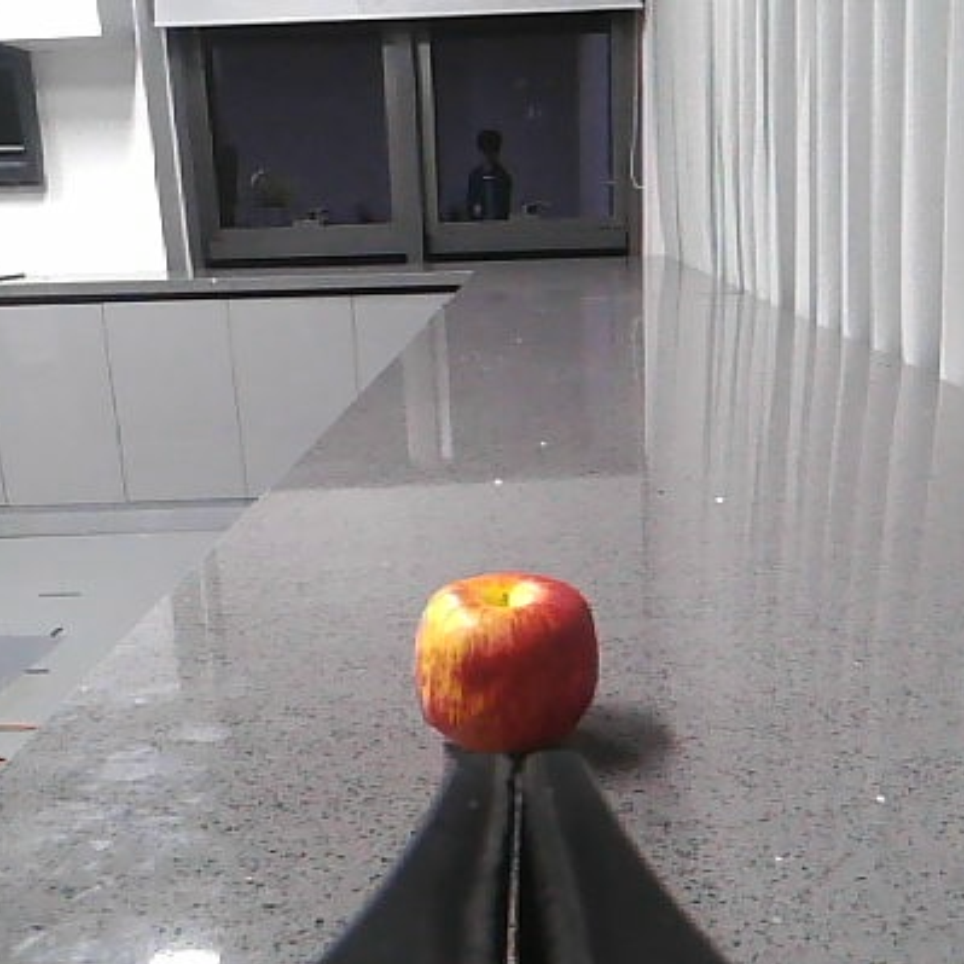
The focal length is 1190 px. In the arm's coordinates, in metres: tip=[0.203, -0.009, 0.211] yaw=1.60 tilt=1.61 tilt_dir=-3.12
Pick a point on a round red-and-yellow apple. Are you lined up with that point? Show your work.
Round red-and-yellow apple: at (508, 639)
Where the gripper would land if it went straight down: below the picture
Offset right in the picture ≈ -0.002 m
Offset up in the picture ≈ 0.294 m
Picture right, in the arm's axes = (cos(yaw), sin(yaw)) = (cos(1.60), sin(1.60)) = (-0.029, 1.000)
Picture up, in the arm's axes = (-sin(yaw), cos(yaw)) = (-1.000, -0.029)
Move = offset right × picture right + offset up × picture up = -0.002 × (-0.029, 1.000) + 0.294 × (-1.000, -0.029) = (-0.294, -0.011) m
Target = tip + move = (0.203, -0.009) + (-0.294, -0.011) = (-0.091, -0.020) m
Length of the move = √((-0.294)² + (-0.011)²) = 0.294 m
Lined up (within 0.02 m)? 0.294 ≥ 0.02, so no
